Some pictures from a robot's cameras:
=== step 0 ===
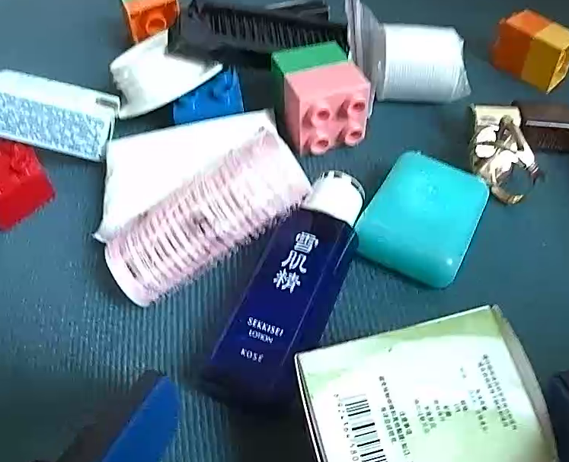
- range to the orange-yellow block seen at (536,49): 21.5cm.
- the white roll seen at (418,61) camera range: 19.6cm.
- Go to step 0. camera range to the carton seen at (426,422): 9.2cm.
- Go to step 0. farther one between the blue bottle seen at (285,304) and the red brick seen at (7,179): The red brick.
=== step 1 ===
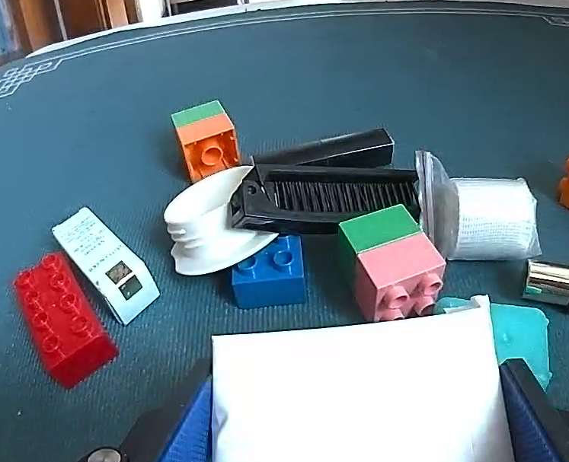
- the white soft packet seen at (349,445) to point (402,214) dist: 12.3cm.
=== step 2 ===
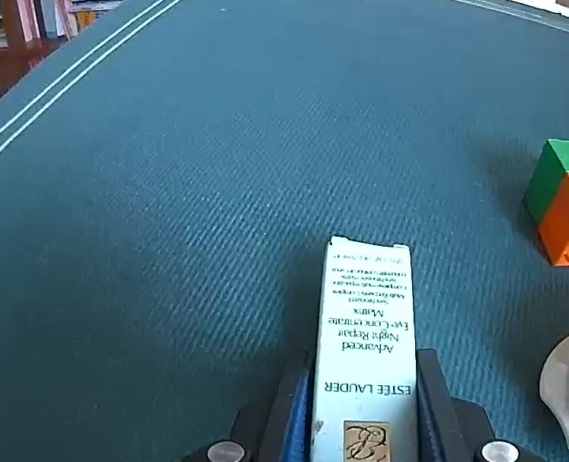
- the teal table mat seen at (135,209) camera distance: 17.7cm.
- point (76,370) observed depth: 13.2cm.
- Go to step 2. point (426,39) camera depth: 27.0cm.
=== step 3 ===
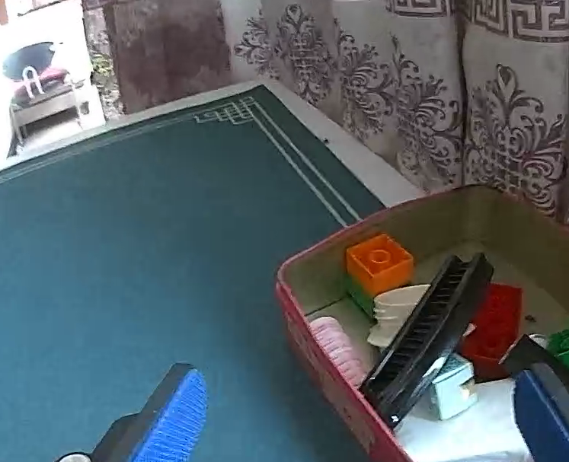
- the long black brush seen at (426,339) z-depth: 21.0cm.
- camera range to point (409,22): 31.1cm.
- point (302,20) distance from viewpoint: 55.3cm.
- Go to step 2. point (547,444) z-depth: 10.9cm.
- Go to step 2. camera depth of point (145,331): 14.1cm.
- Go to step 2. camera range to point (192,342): 13.9cm.
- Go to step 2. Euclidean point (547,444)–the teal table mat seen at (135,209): 16.4cm.
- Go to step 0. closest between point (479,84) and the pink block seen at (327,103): The pink block seen at (327,103).
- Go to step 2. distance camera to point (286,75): 23.8cm.
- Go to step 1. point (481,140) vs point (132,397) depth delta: 9.9cm.
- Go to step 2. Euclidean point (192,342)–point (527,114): 19.8cm.
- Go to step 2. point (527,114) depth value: 21.7cm.
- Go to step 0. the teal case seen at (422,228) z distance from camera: 15.5cm.
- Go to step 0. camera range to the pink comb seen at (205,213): 14.2cm.
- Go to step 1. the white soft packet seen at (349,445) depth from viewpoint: 9.4cm.
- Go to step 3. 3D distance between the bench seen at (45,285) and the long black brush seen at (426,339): 32.6cm.
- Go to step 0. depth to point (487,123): 18.4cm.
